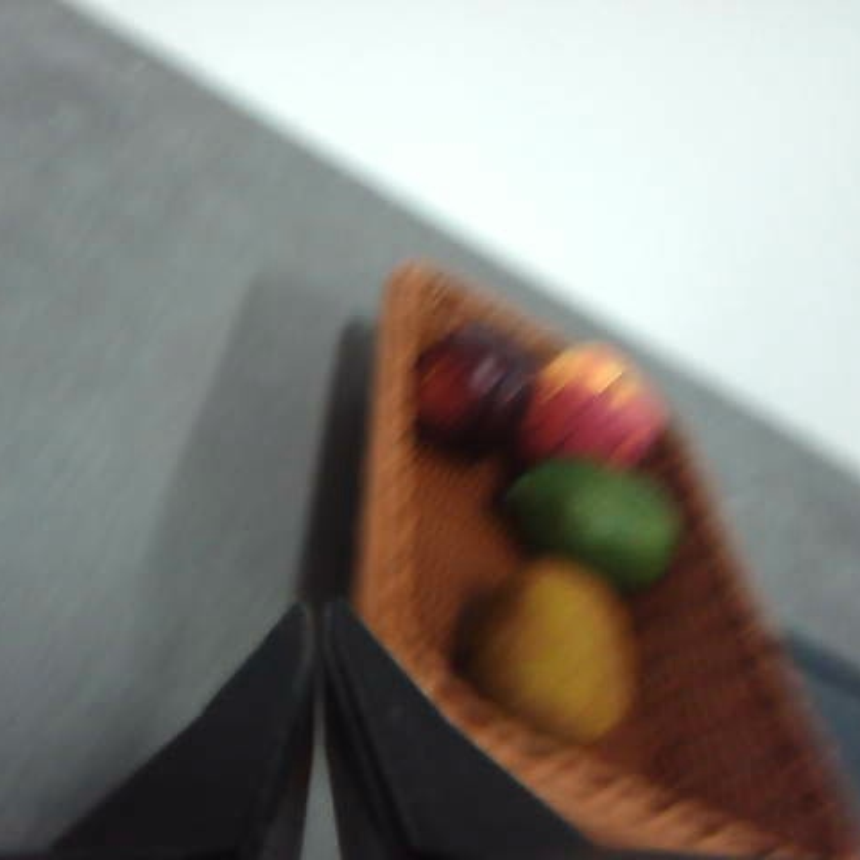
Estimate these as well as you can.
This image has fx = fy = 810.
Would a move to the left bring the gripper in line with the wicker basket at (x=663, y=717)? True or false?
false
Does the TCP fall short of the wicker basket at (x=663, y=717) after 10 centimeters along its heading? True or false?
true
What up/down adjustment of the end effector, in its own frame, centers it on the wicker basket at (x=663, y=717)?
16.1 centimeters down in the tool frame.
